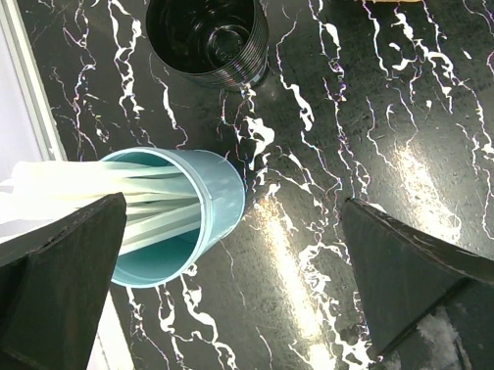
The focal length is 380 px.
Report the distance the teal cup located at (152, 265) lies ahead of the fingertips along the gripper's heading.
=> 5.4 cm.
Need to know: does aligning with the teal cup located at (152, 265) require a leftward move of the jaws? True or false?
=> true
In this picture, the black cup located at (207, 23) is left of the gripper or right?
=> Left, judging by the image.
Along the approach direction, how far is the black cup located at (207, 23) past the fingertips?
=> About 25.0 cm.
